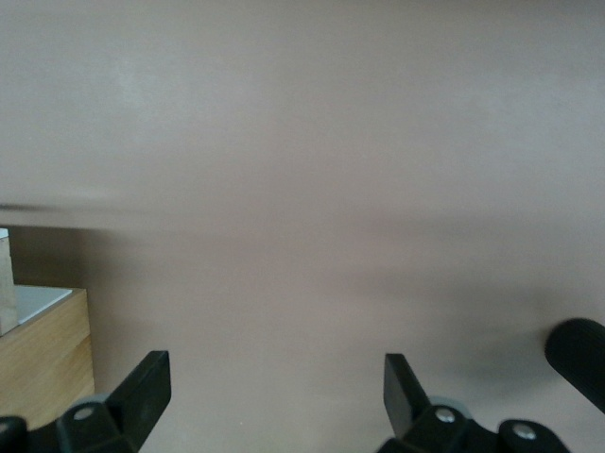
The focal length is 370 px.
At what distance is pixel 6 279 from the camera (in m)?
0.397

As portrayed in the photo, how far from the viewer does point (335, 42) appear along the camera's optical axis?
0.453 meters

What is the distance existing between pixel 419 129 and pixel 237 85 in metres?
0.241

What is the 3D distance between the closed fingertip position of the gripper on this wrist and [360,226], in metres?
0.360

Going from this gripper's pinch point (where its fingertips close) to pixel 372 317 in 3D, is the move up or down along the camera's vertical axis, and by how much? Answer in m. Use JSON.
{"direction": "down", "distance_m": 0.073}

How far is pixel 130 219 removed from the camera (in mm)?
507

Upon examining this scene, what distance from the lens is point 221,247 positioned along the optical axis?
1.692 ft

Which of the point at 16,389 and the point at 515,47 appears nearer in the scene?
the point at 16,389

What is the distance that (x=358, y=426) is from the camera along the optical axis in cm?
58.6

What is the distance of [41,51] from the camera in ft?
1.501

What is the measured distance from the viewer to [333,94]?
46.7cm

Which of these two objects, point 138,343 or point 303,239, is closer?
point 303,239

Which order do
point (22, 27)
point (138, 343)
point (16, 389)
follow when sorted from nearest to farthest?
1. point (16, 389)
2. point (22, 27)
3. point (138, 343)

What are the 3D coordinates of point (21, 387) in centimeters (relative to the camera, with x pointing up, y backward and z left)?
(-18.5, -42.1, 32.9)

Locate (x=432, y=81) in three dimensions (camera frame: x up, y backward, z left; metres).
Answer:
(0.187, -0.463, -0.162)

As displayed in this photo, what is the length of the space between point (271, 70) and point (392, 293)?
1.142 feet

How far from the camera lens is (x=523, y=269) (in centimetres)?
52.3

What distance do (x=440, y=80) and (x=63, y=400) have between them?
0.663 meters

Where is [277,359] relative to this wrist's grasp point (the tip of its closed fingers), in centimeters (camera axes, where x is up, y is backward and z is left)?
(-14.1, -39.3, 3.1)

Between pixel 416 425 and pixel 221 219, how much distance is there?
0.436m

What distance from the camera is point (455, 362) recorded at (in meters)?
0.558

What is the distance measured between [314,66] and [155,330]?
439 millimetres

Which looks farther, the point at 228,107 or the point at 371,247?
the point at 371,247

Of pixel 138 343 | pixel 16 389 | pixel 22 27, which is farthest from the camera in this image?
pixel 138 343

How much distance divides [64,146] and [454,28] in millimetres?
526

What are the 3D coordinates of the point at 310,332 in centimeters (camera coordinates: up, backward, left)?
(-15.7, -54.6, -0.8)

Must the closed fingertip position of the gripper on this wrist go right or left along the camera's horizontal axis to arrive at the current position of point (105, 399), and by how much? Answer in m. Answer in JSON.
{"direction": "left", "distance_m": 0.052}
